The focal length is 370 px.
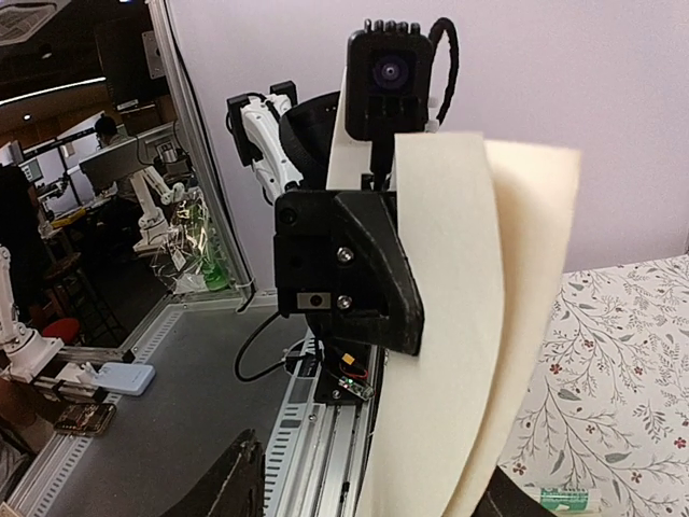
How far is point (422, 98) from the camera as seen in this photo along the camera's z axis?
0.147 m

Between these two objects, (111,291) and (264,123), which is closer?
(264,123)

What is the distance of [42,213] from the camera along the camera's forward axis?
7.801 feet

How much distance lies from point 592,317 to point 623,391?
0.158 meters

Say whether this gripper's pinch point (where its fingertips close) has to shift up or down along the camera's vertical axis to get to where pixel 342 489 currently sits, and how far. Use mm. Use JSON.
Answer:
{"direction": "down", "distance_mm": 212}

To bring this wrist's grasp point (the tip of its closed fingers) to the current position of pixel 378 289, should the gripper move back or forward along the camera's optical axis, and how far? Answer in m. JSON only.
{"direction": "forward", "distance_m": 0.058}

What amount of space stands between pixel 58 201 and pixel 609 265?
13.742 ft

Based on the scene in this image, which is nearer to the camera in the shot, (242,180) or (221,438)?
(221,438)

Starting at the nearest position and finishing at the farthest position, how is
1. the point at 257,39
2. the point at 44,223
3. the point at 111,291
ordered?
the point at 257,39 → the point at 44,223 → the point at 111,291

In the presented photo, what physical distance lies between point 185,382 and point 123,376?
14.5cm

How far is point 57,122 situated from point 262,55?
4.500 metres

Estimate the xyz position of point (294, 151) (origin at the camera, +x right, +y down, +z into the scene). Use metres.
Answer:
(-0.035, -0.071, 0.239)

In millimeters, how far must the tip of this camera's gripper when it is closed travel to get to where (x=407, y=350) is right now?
31

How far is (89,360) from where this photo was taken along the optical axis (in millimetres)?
653

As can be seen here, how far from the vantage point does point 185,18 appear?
0.534 m

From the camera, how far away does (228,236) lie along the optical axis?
0.728 metres

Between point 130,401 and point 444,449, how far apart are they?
2.170 ft

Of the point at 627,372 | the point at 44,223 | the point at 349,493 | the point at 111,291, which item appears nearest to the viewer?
the point at 349,493

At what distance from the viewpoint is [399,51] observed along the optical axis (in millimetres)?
134

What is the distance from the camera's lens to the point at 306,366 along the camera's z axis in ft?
1.833

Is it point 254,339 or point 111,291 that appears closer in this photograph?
point 254,339

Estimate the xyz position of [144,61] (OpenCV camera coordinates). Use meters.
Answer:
(-0.447, -0.432, 0.653)

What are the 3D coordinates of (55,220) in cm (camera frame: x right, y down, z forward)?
(-276.4, -34.7, 272.8)

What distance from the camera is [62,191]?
9.225 feet

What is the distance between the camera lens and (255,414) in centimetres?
48.7

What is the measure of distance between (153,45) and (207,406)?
74.4cm

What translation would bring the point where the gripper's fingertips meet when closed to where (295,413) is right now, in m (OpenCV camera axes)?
(-0.072, 0.165, 0.384)
